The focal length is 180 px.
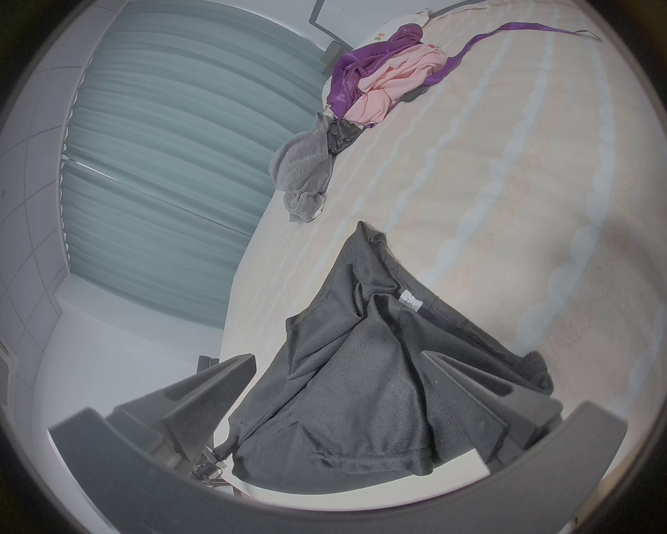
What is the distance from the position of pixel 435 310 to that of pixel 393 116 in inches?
12.74

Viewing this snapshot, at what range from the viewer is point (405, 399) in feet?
0.313

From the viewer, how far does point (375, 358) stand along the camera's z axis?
0.406 feet

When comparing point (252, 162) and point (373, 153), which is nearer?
point (373, 153)

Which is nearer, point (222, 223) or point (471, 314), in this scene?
point (471, 314)

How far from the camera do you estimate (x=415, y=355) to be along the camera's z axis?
107 millimetres

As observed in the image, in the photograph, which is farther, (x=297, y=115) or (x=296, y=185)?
(x=297, y=115)

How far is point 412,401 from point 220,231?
1858 mm

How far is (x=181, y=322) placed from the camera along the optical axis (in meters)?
1.969

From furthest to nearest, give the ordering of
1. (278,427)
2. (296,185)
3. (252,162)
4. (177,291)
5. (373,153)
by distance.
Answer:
(177,291)
(252,162)
(296,185)
(373,153)
(278,427)

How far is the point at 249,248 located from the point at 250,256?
0.660 ft

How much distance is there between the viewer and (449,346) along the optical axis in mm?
93

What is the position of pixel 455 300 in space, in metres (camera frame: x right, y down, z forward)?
(0.083, 0.023, 0.107)

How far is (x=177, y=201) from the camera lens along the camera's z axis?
47.90 inches

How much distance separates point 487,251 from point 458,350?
0.067 m

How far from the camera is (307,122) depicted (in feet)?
3.872

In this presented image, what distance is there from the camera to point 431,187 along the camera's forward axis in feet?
0.496

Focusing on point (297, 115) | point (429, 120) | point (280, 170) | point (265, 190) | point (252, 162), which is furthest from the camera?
point (265, 190)

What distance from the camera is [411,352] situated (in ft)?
0.359

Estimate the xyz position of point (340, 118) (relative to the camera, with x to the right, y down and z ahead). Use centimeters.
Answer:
(1.6, -32.2, 32.1)

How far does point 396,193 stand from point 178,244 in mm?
2034

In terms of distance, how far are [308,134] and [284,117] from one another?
116.4 cm

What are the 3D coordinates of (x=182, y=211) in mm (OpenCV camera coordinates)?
(-1354, -499, 1284)
